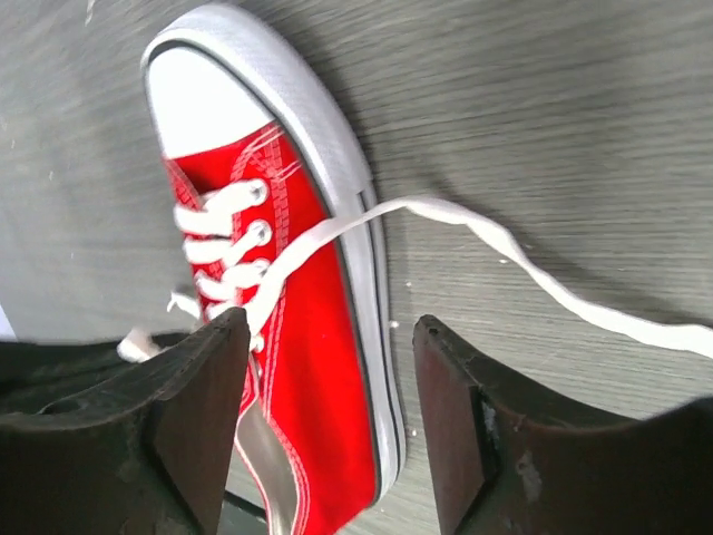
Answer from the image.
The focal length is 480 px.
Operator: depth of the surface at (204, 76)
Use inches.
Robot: Roughly 6.9 in
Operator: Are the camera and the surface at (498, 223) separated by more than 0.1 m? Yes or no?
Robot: Yes
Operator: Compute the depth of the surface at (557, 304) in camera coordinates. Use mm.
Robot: Roughly 181 mm
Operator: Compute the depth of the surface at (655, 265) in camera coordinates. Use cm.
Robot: Roughly 15.7 cm
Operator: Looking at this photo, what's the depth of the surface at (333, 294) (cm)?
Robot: Roughly 19.7 cm
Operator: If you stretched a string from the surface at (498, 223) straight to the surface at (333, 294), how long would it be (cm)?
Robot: Roughly 7.0 cm
